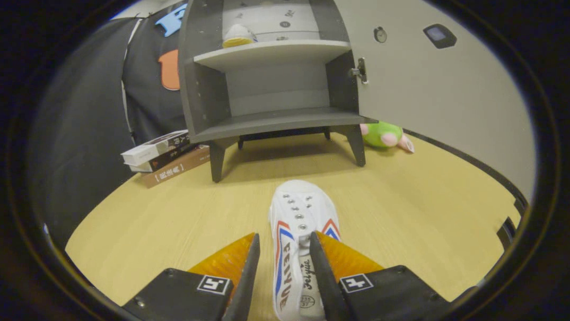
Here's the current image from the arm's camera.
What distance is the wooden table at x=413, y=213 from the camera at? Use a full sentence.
From the lens, the wooden table at x=413, y=213 is about 9.9 centimetres away.

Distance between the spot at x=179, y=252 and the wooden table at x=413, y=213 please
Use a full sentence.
The distance of the spot at x=179, y=252 from the wooden table at x=413, y=213 is about 17.7 centimetres.

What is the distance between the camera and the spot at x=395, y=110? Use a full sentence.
In this image, the depth of the spot at x=395, y=110 is roughly 10.5 centimetres.

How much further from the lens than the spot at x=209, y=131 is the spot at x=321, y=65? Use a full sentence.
From the viewpoint, the spot at x=321, y=65 is farther than the spot at x=209, y=131 by approximately 9.1 centimetres.

